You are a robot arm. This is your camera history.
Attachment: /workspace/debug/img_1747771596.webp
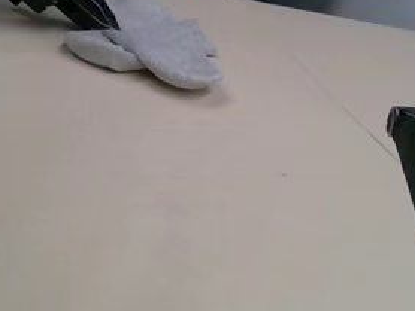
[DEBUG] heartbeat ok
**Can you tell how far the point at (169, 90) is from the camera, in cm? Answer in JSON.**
{"result_cm": 47.4}

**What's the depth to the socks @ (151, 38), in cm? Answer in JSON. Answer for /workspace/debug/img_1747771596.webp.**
{"result_cm": 48.8}

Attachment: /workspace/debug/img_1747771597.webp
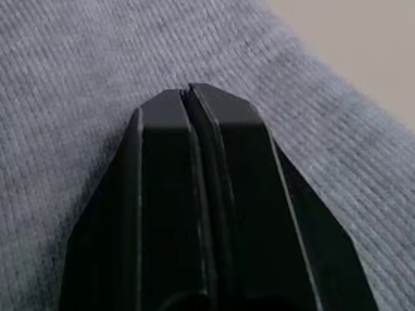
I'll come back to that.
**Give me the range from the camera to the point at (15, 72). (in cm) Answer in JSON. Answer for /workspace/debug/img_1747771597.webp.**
{"result_cm": 8.6}

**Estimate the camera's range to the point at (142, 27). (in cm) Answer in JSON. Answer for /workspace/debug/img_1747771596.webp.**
{"result_cm": 50.3}

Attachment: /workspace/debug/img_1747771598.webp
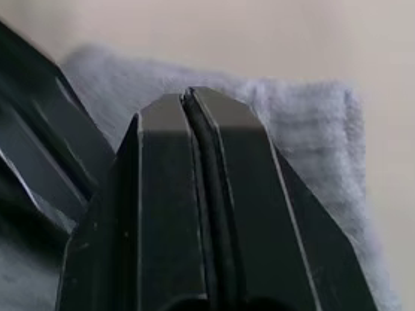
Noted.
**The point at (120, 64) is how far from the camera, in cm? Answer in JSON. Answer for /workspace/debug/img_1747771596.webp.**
{"result_cm": 46.1}

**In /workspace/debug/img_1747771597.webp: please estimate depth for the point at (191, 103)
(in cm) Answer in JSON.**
{"result_cm": 8.2}

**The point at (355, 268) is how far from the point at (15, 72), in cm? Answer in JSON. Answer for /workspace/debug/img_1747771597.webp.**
{"result_cm": 5.5}

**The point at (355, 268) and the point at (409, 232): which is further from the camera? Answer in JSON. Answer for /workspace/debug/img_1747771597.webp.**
{"result": "point at (409, 232)"}

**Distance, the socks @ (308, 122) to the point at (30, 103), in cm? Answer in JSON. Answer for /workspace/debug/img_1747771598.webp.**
{"result_cm": 4.8}

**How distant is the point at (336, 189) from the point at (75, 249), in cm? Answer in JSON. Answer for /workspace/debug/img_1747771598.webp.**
{"result_cm": 4.8}

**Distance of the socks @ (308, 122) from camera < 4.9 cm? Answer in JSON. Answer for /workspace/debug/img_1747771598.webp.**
{"result": false}

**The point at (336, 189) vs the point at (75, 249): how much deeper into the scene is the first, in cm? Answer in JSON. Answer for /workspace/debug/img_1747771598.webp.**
{"result_cm": 3.3}

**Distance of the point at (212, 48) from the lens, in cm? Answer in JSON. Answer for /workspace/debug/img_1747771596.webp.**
{"result_cm": 51.4}

